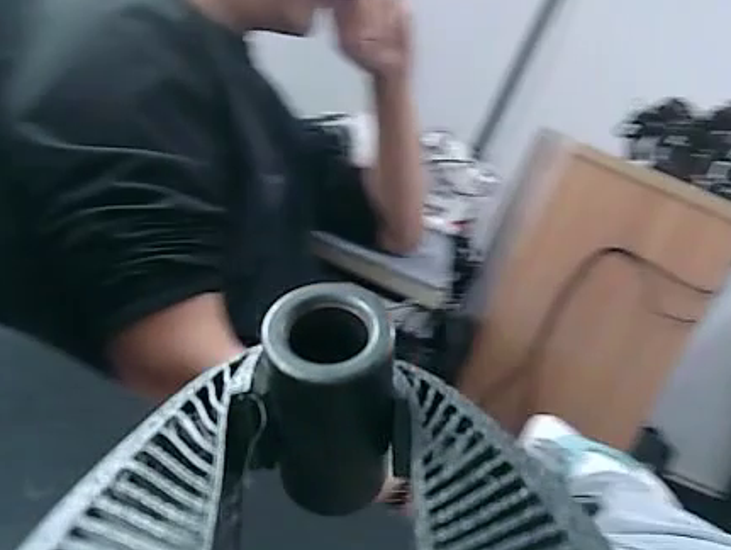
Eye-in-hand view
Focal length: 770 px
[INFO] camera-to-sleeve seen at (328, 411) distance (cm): 11.5
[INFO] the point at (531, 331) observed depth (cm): 123.3
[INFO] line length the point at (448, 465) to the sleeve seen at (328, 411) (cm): 2.1
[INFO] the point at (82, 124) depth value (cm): 52.7
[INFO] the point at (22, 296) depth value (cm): 54.2
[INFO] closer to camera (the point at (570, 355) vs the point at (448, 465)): point at (448, 465)
